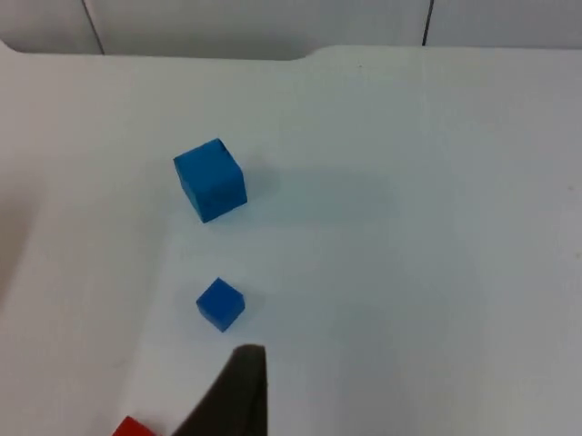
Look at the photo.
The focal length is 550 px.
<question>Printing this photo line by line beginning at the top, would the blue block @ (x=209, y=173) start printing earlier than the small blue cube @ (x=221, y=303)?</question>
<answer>yes</answer>
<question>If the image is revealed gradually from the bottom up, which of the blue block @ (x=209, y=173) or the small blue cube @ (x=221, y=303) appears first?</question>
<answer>the small blue cube</answer>
